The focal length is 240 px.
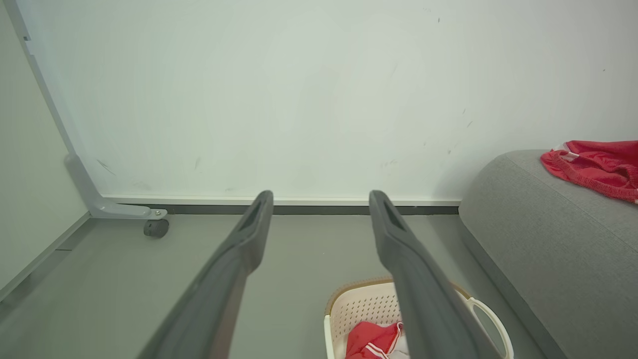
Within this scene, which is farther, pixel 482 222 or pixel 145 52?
pixel 482 222

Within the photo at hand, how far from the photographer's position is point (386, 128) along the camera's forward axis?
67.1 centimetres

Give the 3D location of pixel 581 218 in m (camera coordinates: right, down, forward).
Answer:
(0.480, 0.056, 0.418)

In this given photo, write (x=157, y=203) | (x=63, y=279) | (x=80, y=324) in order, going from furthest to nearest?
(x=157, y=203) → (x=63, y=279) → (x=80, y=324)

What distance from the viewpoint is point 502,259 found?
55.2 centimetres

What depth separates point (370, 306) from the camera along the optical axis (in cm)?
49.4

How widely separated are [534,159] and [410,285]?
0.682 meters

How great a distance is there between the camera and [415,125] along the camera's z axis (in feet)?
2.209

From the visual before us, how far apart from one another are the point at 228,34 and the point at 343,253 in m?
0.618

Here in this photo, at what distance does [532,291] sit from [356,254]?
40.0 cm

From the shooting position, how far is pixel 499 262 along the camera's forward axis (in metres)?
0.559

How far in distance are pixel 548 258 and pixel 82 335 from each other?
3.103ft

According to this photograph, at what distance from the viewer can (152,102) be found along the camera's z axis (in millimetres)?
582

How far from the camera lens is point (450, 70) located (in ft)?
1.979

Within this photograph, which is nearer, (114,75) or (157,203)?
(114,75)

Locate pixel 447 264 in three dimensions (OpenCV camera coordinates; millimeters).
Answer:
(367, 219, 687)

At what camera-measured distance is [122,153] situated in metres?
0.640

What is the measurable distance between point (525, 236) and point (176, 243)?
2.825 ft

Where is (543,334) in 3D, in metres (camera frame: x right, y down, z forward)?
(0.454, 0.298, 0.461)

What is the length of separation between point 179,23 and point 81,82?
286 mm

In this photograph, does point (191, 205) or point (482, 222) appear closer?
point (482, 222)

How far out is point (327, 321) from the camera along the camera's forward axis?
1.290ft

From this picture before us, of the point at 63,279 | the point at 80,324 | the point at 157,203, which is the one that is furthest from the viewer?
the point at 157,203
